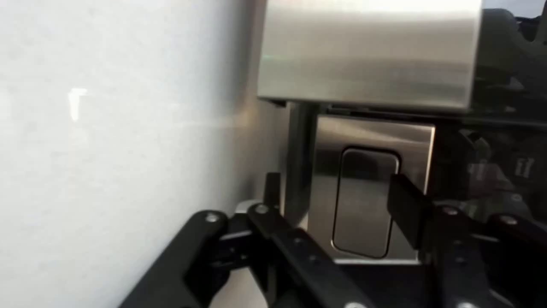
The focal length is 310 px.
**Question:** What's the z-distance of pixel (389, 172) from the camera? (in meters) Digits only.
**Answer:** 0.170

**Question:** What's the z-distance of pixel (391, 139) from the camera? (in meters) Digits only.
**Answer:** 0.166

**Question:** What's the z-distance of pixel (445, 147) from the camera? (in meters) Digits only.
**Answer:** 0.165

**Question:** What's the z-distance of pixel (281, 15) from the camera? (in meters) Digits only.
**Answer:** 0.116

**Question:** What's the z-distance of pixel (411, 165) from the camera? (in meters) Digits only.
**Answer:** 0.166

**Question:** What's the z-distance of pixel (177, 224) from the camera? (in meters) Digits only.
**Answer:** 0.117

